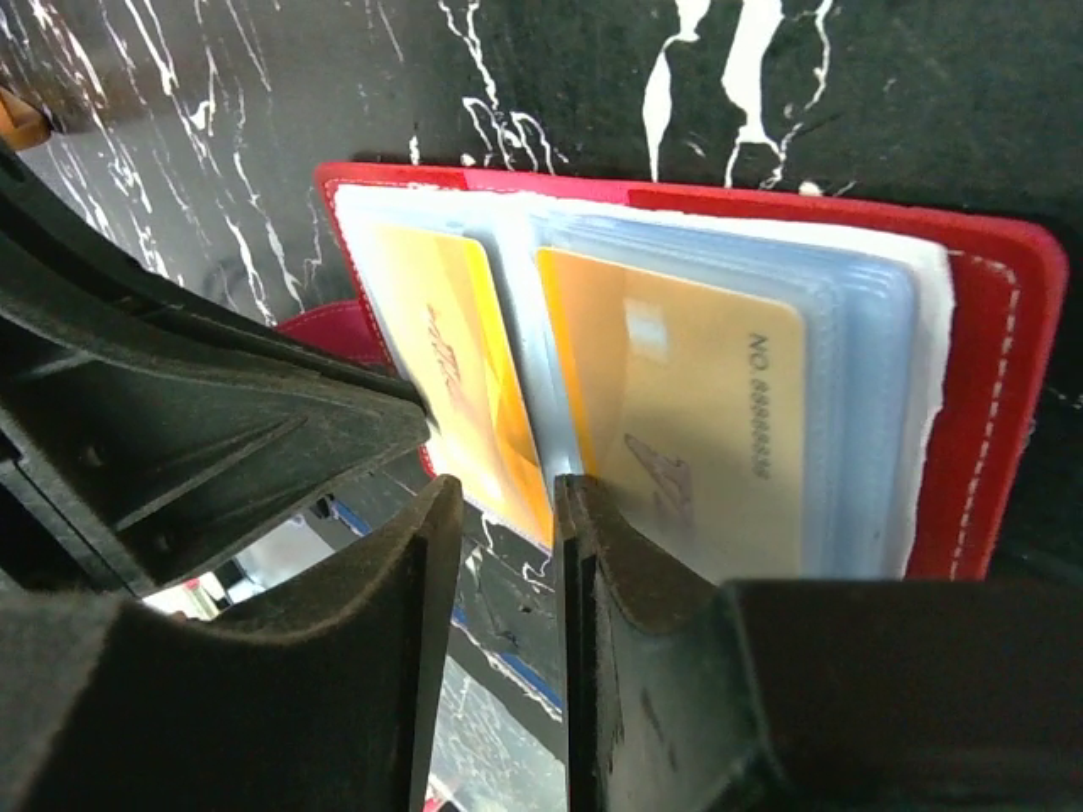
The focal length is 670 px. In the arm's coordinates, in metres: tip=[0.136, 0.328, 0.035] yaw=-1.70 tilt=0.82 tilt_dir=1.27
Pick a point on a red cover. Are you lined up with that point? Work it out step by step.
Red cover: at (1009, 269)
Spot straight below the gripper: (539, 463)
Error right in the picture ≈ 0.064 m
Error up in the picture ≈ 0.079 m
Picture right, in the arm's axes = (cos(yaw), sin(yaw)) = (cos(-1.70), sin(-1.70)) = (-0.129, -0.992)
Picture up, in the arm's axes = (-sin(yaw), cos(yaw)) = (0.992, -0.129)
Move = error right × picture right + error up × picture up = 0.064 × (-0.129, -0.992) + 0.079 × (0.992, -0.129) = (0.070, -0.074) m
Target = tip + move = (0.136, 0.328) + (0.070, -0.074) = (0.206, 0.254) m
Distance to move = √(0.070² + (-0.074)²) = 0.102 m
Lined up (within 0.02 m)? 0.102 ≥ 0.02, so no
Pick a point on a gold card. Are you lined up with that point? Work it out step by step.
Gold card: at (682, 371)
Spot straight below the gripper: (539, 463)
Error right in the picture ≈ 0.032 m
Error up in the picture ≈ 0.050 m
Picture right, in the arm's axes = (cos(yaw), sin(yaw)) = (cos(-1.70), sin(-1.70)) = (-0.129, -0.992)
Picture up, in the arm's axes = (-sin(yaw), cos(yaw)) = (0.992, -0.129)
Move = error right × picture right + error up × picture up = 0.032 × (-0.129, -0.992) + 0.050 × (0.992, -0.129) = (0.045, -0.038) m
Target = tip + move = (0.136, 0.328) + (0.045, -0.038) = (0.181, 0.290) m
Distance to move = √(0.045² + (-0.038)²) = 0.059 m
Lined up (within 0.02 m)? 0.059 ≥ 0.02, so no
